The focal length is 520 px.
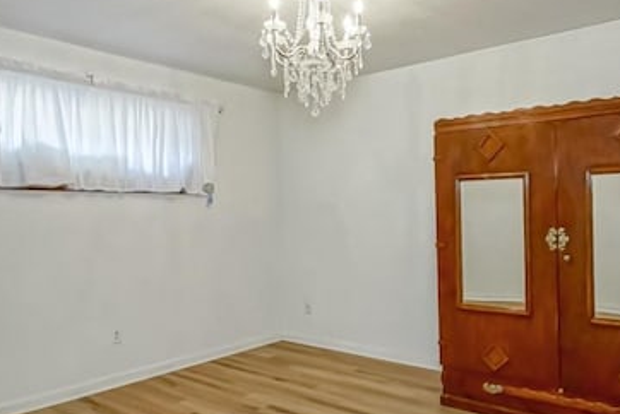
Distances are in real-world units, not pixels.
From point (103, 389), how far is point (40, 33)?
8.08 feet

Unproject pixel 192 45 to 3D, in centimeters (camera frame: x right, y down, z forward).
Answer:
(-80, -114, 376)

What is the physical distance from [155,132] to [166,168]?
294 millimetres

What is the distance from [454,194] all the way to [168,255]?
93.8 inches

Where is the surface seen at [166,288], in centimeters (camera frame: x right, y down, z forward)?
(-112, 65, 431)

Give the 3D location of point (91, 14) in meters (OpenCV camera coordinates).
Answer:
(-1.26, -1.14, 3.21)

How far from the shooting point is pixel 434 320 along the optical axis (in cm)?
398

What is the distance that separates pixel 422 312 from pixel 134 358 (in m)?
2.23

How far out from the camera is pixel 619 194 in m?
2.55

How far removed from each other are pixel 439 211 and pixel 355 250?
1.42 meters

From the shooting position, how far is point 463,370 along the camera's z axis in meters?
3.11

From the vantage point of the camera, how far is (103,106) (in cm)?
393

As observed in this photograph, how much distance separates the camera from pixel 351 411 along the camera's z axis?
3208 millimetres

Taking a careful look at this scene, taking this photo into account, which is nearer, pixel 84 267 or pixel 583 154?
pixel 583 154

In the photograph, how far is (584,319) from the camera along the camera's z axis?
2.61 m

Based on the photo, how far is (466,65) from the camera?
381 cm

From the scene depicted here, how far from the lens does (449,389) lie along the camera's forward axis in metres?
3.18

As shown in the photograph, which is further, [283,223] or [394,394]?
[283,223]

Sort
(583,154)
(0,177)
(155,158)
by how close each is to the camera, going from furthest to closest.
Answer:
(155,158) > (0,177) > (583,154)

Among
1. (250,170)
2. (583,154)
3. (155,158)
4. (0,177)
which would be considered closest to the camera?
(583,154)

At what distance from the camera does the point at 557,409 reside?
2.70 meters

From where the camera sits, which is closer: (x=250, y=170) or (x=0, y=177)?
(x=0, y=177)

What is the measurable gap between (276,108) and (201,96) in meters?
0.87
